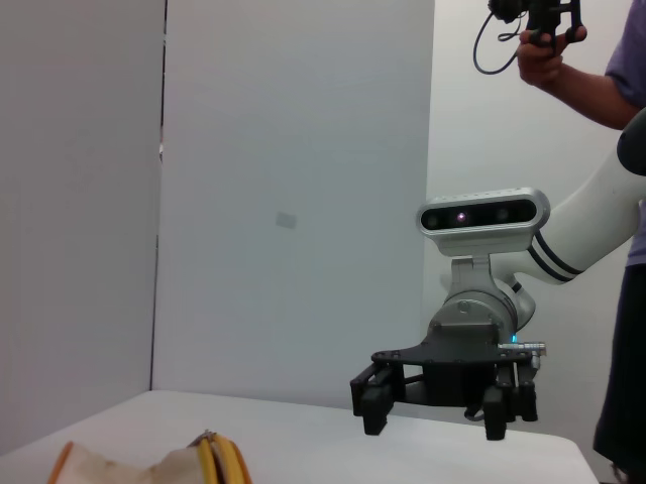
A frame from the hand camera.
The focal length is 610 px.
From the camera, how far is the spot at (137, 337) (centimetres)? 93.5 centimetres
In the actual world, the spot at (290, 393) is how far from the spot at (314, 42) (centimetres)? 52.8 centimetres
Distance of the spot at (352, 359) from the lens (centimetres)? 91.8 centimetres
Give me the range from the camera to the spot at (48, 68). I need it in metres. 0.691 metres
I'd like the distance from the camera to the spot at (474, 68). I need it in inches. 71.2 inches
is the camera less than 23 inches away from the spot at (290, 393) no
